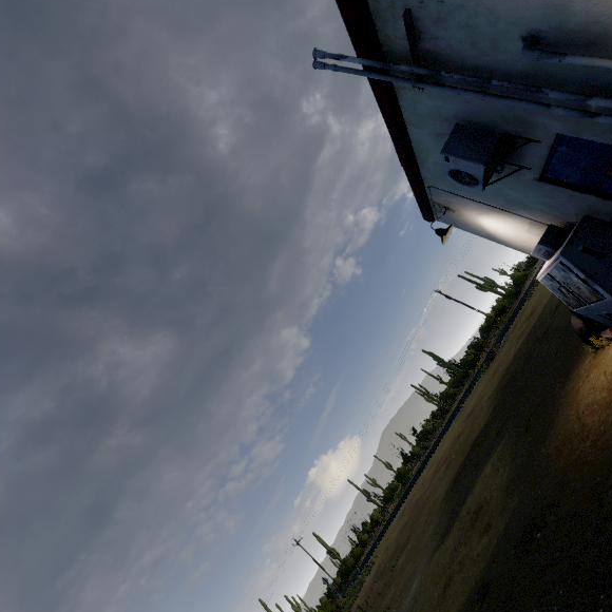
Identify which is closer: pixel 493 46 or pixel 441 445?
pixel 493 46

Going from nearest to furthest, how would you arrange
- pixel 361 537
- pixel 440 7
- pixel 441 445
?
pixel 440 7 → pixel 441 445 → pixel 361 537

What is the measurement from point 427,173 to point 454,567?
367 inches

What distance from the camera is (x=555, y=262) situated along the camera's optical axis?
5169 millimetres

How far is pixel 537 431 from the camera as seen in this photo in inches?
322

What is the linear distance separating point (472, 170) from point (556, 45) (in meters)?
1.60

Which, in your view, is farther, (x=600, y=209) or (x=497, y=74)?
(x=600, y=209)

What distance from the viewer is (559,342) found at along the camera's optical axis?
1080 centimetres

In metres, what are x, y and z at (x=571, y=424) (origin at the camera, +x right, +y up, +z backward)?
(4.80, -2.14, -6.26)

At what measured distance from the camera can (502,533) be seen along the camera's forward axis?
22.2 feet

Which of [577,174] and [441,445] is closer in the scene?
[577,174]

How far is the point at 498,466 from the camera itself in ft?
31.2

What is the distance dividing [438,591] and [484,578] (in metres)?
3.11

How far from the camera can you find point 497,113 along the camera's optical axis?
3.65 meters

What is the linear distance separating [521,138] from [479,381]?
1052 inches

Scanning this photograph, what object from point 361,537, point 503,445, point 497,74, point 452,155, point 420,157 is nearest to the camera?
point 497,74

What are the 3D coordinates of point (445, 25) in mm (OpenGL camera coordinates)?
(1187, 2380, -2905)

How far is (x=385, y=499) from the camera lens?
183 ft

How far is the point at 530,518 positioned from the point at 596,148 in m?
5.77

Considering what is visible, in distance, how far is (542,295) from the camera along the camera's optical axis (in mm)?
20557

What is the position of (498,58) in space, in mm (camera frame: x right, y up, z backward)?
(1664, 2139, -2970)

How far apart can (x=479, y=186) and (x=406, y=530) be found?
880 inches

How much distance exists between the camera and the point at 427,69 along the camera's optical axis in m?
3.37
